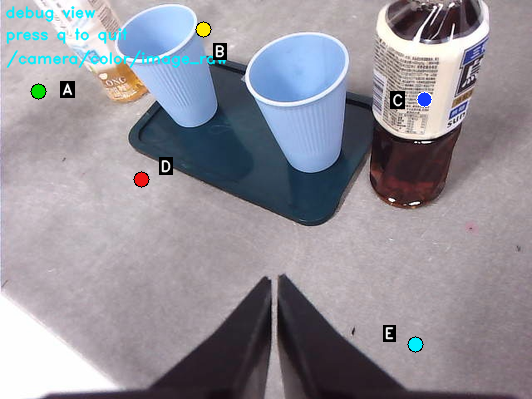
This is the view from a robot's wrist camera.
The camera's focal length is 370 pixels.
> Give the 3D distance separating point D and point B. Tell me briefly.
They're about 25.4cm apart.
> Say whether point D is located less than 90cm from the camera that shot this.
yes
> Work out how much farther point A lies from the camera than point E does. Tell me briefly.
Point A is 26.1cm farther back.
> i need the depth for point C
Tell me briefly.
That's 22.7cm.
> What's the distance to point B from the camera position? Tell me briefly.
53.6cm.
